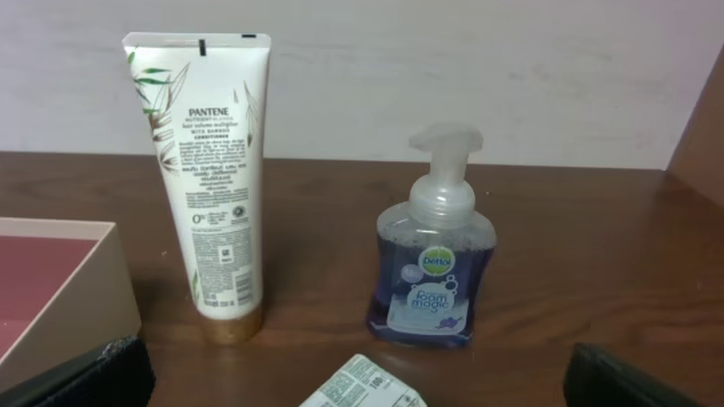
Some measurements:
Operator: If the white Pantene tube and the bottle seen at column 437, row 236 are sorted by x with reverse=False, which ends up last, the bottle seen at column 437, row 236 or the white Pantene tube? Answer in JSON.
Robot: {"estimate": "the bottle"}
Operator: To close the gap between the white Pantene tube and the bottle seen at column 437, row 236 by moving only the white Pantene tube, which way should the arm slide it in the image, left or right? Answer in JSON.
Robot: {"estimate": "right"}
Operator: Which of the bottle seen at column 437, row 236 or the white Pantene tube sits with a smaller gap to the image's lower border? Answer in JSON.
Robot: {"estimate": "the bottle"}
